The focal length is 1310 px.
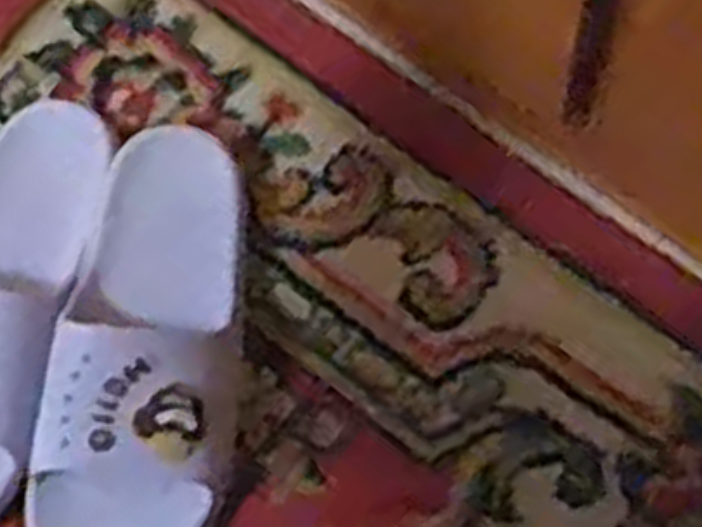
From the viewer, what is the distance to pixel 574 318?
2.579ft

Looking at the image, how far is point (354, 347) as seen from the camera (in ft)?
2.612

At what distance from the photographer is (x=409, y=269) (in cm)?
80.9

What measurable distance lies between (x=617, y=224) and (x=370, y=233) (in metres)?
0.153

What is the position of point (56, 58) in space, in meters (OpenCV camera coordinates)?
(-0.193, -0.135, 0.863)

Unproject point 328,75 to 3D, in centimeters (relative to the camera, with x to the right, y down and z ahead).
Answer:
(-1.5, -12.2, 84.6)

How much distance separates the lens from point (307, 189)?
0.831 meters

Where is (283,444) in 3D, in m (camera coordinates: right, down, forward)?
(-0.039, 0.105, 0.772)

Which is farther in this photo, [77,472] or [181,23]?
[181,23]

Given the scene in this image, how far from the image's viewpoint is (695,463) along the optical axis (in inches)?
29.85

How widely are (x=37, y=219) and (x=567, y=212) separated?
0.319 metres

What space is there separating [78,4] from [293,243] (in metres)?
0.219

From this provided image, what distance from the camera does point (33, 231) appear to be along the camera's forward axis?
790 mm

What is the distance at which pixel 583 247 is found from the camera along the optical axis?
0.789 m

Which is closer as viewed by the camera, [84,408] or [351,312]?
[84,408]

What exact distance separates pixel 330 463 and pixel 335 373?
0.183 feet

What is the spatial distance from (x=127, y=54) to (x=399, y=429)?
305 mm

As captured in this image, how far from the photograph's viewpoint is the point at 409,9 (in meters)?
0.939

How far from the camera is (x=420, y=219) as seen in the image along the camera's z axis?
0.816 metres

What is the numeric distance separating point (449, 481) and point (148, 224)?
0.231 m

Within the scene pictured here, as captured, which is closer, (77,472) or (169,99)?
(77,472)
